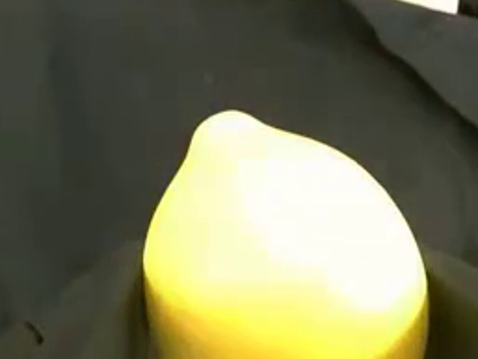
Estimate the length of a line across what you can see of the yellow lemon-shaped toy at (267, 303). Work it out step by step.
True size ≈ 4.1 cm
Opposite edges: (143, 277), (425, 337)
Size in the image = √((425 - 143)² + (337 - 277)²) = 288 px
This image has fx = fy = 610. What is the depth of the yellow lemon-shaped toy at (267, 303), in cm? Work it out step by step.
Depth = focal length × true size / size in the image = 610 × 4.1 / 288 = 8.7 cm
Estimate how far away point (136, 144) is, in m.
0.179
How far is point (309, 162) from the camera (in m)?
0.090
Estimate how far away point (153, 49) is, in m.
0.196
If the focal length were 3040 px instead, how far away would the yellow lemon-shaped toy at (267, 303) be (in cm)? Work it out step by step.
Depth = focal length × true size / size in the image = 3040 × 4.1 / 288 = 43.3 cm
